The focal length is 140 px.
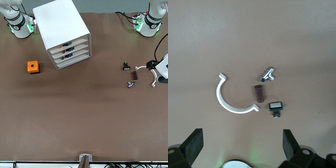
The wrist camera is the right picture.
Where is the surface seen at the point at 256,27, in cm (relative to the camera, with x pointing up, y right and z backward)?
(18.1, 1.5, -43.3)

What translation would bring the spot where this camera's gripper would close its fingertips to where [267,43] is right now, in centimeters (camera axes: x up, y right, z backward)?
(19.9, 6.1, -28.6)

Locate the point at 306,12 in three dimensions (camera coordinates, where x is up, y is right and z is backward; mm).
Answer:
(217, 166, -410)

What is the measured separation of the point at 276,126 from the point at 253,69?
0.863ft

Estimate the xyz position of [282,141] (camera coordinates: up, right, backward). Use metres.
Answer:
(-0.064, 0.035, -0.151)

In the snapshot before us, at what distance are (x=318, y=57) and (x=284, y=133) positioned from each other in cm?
39.7

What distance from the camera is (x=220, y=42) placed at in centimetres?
45.7

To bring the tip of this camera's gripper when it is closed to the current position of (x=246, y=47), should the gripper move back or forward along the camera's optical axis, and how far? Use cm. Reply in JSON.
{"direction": "forward", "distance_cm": 29.5}

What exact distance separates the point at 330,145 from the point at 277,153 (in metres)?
0.239

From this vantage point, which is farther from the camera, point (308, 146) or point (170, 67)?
point (308, 146)

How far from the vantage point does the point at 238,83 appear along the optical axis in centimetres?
50.8

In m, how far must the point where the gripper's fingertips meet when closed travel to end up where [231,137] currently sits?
0.485

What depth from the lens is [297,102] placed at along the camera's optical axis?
0.523m

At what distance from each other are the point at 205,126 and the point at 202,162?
23.5cm

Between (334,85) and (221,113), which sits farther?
(221,113)

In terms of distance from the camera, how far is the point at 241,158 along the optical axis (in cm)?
65.3

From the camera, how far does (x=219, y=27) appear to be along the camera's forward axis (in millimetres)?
440

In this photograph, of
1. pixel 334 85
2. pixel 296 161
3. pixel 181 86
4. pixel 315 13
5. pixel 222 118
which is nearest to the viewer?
pixel 296 161

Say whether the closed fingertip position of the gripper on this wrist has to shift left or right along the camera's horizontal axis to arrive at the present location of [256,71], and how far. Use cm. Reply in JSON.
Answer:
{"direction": "right", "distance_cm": 2.7}

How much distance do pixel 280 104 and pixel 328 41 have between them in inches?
10.46

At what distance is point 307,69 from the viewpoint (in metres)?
0.474

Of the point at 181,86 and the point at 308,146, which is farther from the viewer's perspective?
the point at 308,146

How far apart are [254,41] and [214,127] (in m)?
0.404

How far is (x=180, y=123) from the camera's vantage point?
1.953 ft

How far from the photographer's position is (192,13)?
1.406 ft

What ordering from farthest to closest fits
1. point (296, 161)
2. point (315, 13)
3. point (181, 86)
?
1. point (181, 86)
2. point (315, 13)
3. point (296, 161)

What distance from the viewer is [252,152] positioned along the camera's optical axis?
63.5cm
